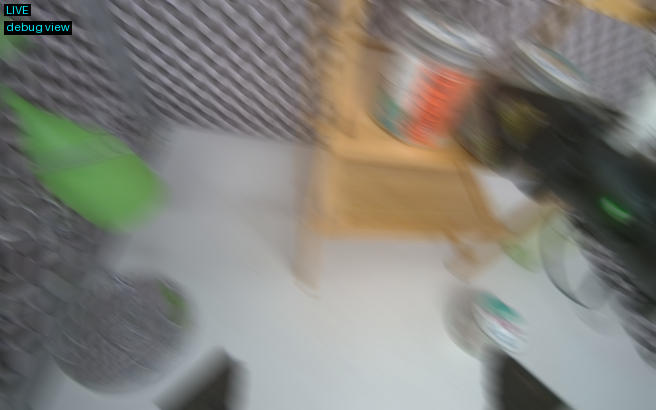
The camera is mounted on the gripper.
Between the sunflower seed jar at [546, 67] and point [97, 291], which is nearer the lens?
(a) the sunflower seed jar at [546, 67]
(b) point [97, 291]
a
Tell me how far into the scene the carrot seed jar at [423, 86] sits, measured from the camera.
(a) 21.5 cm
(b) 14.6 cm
a
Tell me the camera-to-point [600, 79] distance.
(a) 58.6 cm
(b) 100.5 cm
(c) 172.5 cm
a
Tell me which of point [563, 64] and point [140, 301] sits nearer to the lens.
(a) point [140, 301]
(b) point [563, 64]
b
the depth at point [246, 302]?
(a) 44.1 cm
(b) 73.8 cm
a
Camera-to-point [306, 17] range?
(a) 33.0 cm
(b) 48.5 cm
b
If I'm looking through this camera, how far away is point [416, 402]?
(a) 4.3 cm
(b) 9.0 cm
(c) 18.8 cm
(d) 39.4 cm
d
